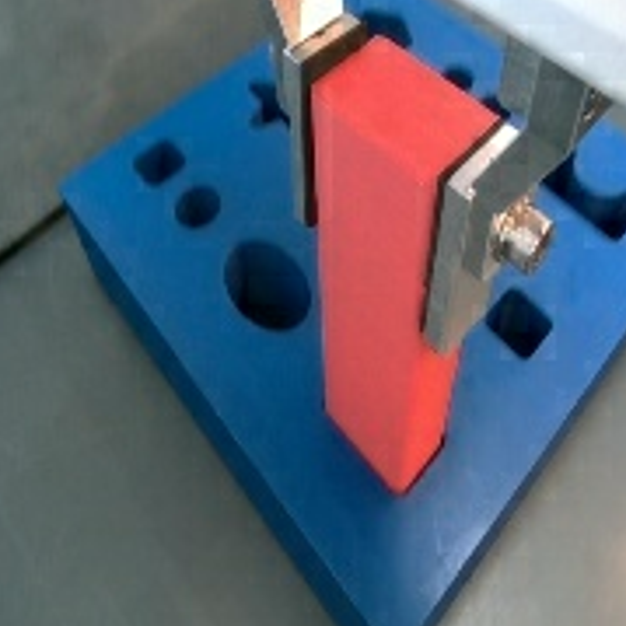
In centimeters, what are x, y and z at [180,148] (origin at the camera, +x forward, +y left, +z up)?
(28.5, 6.6, 6.2)

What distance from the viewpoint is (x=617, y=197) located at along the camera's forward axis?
10.32 inches

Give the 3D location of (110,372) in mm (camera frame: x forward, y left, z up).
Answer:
(284, 102, -23)

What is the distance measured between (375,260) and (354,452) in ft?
0.25

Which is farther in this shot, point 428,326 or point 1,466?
point 1,466

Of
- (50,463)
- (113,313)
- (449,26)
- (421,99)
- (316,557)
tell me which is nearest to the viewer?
(421,99)

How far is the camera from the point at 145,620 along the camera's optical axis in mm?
224

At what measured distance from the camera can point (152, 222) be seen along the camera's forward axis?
0.26 metres

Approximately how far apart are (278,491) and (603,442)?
0.16 m

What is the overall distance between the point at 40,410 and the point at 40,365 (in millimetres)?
21

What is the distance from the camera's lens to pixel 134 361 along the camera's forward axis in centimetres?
28.6

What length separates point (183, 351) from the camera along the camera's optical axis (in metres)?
0.23

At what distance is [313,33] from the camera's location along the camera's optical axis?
0.459 ft

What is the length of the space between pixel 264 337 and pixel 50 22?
21.1 cm

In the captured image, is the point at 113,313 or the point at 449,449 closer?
the point at 449,449

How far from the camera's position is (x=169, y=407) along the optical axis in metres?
0.27

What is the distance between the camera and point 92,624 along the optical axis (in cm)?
22.4

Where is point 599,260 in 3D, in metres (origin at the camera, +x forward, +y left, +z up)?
(0.239, -0.129, 0.018)

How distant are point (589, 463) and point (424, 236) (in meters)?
0.17

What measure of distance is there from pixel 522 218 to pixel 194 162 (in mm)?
199

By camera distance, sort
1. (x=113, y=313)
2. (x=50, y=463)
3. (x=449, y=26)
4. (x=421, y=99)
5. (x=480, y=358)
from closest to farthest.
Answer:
(x=421, y=99) → (x=480, y=358) → (x=50, y=463) → (x=113, y=313) → (x=449, y=26)

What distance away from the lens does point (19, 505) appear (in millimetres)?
252

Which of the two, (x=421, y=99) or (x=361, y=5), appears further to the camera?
(x=361, y=5)
